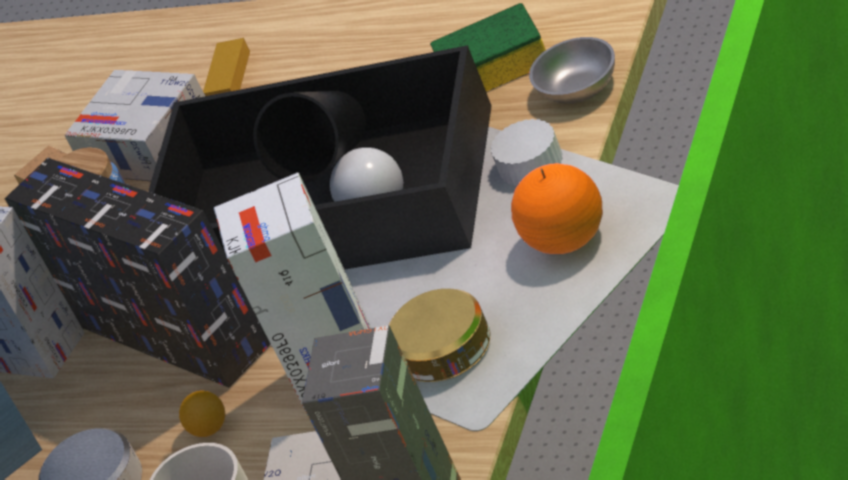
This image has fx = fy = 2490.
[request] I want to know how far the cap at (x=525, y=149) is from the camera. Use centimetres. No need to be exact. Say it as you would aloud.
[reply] Two hundred twenty-five centimetres
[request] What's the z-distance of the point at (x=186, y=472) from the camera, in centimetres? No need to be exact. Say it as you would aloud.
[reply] Two hundred two centimetres
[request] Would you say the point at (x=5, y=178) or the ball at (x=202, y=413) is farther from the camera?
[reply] The point at (x=5, y=178)
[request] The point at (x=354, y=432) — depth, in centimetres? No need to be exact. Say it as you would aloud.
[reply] One hundred eighty-seven centimetres
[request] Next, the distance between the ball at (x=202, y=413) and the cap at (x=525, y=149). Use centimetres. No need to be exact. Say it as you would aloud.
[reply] Thirty-nine centimetres
